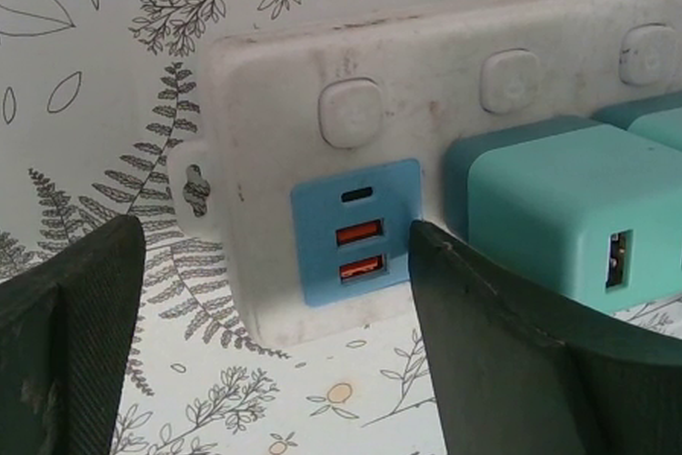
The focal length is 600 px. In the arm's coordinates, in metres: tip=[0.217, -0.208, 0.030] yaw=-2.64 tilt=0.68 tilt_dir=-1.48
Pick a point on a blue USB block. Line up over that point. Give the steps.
Blue USB block: pixel (353, 215)
Spot straight below the gripper: (273, 229)
Error right in the image ≈ 0.018 m
Error up in the image ≈ 0.005 m
Image right, in the arm's axes = (cos(yaw), sin(yaw)) = (cos(-2.64), sin(-2.64)) = (-0.877, -0.481)
Image up, in the arm's axes = (-sin(yaw), cos(yaw)) = (0.481, -0.877)
Move = error right × image right + error up × image up = 0.018 × (-0.877, -0.481) + 0.005 × (0.481, -0.877) = (-0.013, -0.013) m
Goal = tip + move = (0.217, -0.208) + (-0.013, -0.013) = (0.204, -0.221) m
Length of the move = √((-0.013)² + (-0.013)²) = 0.018 m
Lined up to begin with (within 0.02 m)? 0.018 < 0.02, so yes
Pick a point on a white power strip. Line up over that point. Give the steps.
White power strip: pixel (539, 54)
Spot straight below the gripper: (273, 229)
Error right in the image ≈ 0.066 m
Error up in the image ≈ 0.043 m
Image right, in the arm's axes = (cos(yaw), sin(yaw)) = (cos(-2.64), sin(-2.64)) = (-0.877, -0.481)
Image up, in the arm's axes = (-sin(yaw), cos(yaw)) = (0.481, -0.877)
Move = error right × image right + error up × image up = 0.066 × (-0.877, -0.481) + 0.043 × (0.481, -0.877) = (-0.037, -0.069) m
Goal = tip + move = (0.217, -0.208) + (-0.037, -0.069) = (0.180, -0.277) m
Length of the move = √((-0.037)² + (-0.069)²) = 0.078 m
Lined up to begin with (within 0.02 m)? 0.078 ≥ 0.02, so no
